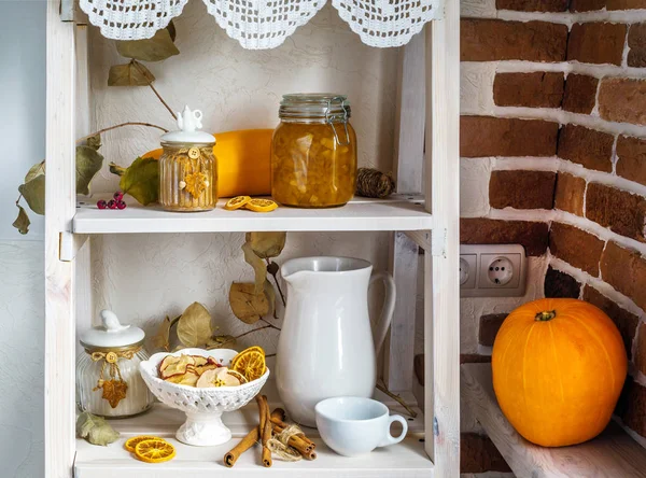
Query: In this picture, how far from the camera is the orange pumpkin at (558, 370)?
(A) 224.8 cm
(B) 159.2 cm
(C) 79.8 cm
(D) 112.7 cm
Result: (B)
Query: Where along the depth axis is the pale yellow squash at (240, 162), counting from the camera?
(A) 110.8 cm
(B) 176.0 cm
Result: (B)
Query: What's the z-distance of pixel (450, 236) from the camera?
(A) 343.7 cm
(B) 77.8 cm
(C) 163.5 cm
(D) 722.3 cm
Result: (C)
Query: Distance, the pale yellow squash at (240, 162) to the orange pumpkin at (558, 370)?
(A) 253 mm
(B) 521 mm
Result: (B)
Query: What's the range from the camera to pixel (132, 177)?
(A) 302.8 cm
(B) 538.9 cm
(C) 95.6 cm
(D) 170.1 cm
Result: (D)
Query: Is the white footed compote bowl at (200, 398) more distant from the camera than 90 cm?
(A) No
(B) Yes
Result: (B)
